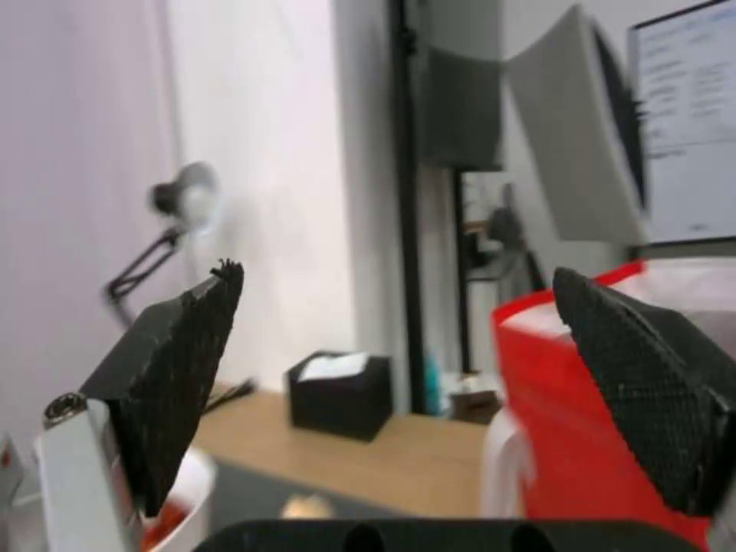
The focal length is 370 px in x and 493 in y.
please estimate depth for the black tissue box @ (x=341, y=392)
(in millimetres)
717
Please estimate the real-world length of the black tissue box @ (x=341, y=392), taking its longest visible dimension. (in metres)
0.219
